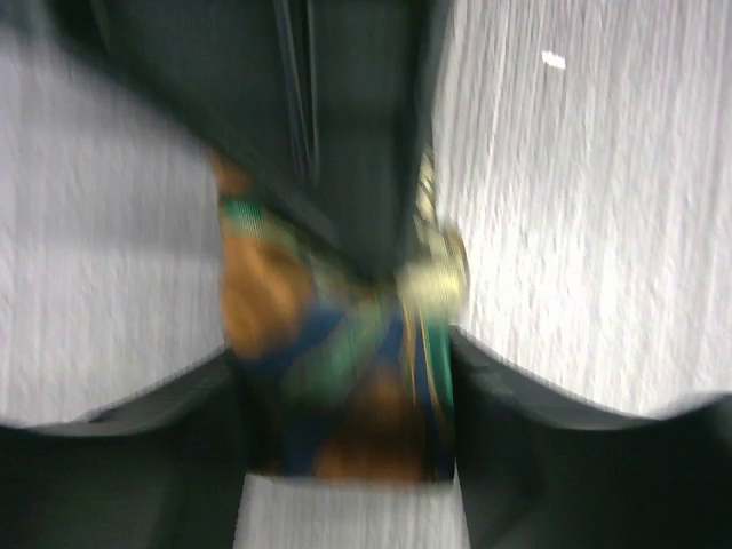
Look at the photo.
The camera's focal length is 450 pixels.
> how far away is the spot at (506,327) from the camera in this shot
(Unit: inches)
Approximately 6.4 inches.
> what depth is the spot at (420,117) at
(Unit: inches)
The depth is 3.3 inches.
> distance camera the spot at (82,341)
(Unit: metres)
Close to 0.159 metres.
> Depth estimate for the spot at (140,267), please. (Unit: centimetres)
Looks like 15.9 centimetres.
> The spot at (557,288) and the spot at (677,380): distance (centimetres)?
About 5.7 centimetres.
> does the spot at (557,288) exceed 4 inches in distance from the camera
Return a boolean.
true
